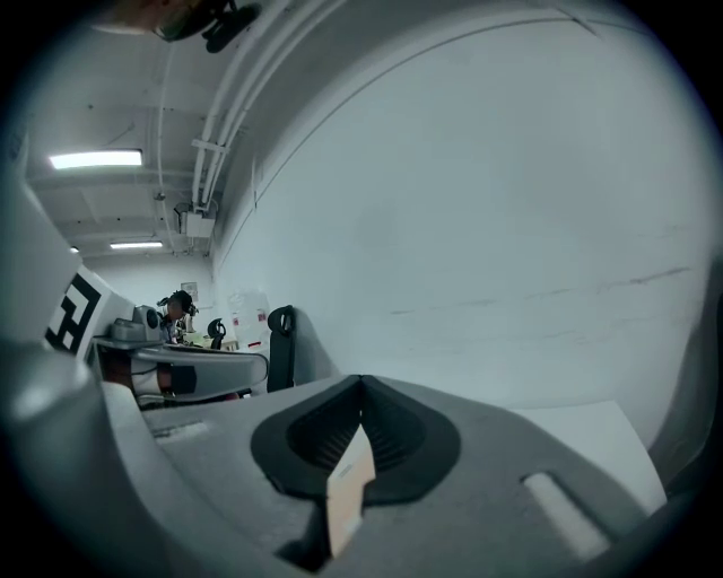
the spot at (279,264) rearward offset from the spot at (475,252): 68.1 centimeters.
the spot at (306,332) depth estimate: 92.9 centimeters.
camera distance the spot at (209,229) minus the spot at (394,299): 207.2 centimeters.
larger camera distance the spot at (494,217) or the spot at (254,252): The spot at (254,252).
